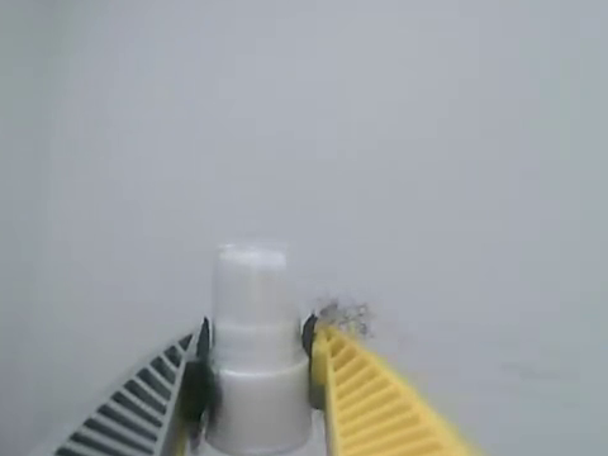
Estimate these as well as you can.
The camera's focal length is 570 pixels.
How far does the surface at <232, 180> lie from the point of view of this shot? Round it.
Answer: roughly 0.60 meters
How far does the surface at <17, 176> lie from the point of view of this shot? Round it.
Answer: roughly 0.83 meters
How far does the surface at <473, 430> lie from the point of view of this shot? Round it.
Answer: roughly 0.44 meters
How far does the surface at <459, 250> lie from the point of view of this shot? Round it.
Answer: roughly 0.46 meters
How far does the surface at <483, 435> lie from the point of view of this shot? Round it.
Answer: roughly 0.44 meters
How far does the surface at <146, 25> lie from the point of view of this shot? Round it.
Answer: roughly 0.69 meters
